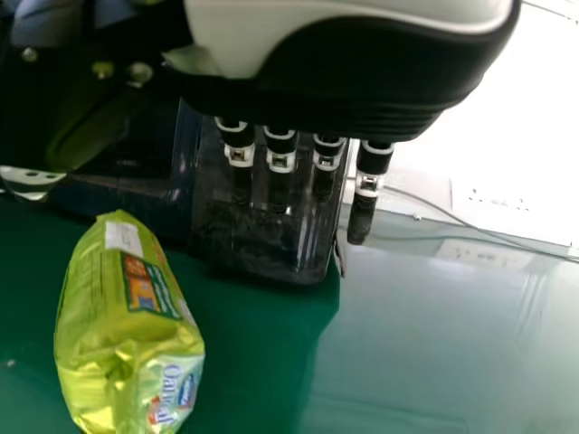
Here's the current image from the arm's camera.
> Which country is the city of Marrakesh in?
Marrakesh is in Morocco.
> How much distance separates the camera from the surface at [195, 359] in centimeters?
10.2 cm
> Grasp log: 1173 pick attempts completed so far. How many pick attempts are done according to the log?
The log shows 1173 pick attempts completed.
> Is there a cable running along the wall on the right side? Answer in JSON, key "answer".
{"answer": "yes"}
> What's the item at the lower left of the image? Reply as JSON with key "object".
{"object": "shiny yellow-green packet"}
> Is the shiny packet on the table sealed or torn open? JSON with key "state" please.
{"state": "sealed"}
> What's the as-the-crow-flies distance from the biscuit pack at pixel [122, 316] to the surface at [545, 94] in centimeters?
93.0 cm
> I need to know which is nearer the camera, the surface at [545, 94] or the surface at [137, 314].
The surface at [137, 314]
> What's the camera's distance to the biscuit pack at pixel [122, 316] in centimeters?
9.4 cm
